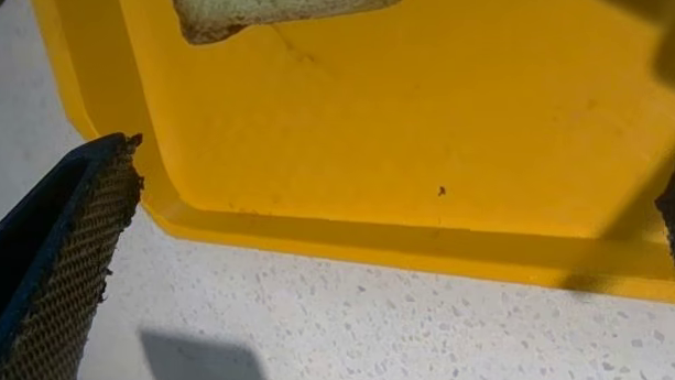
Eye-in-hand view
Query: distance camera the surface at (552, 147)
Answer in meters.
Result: 0.206 meters
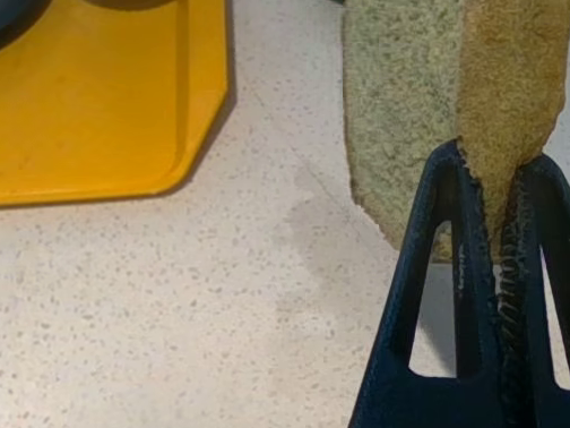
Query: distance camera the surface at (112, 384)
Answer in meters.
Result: 0.471 meters
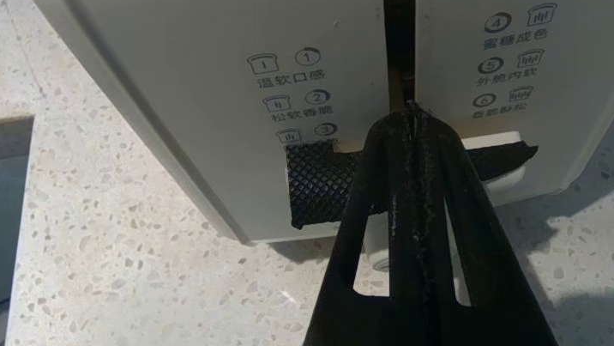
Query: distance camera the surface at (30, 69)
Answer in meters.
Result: 0.281 meters
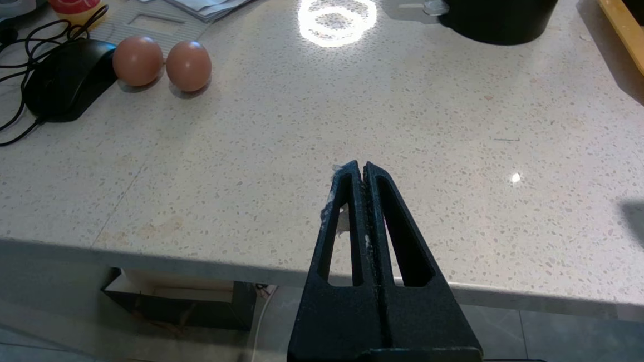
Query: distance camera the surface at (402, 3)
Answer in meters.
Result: 0.502 meters
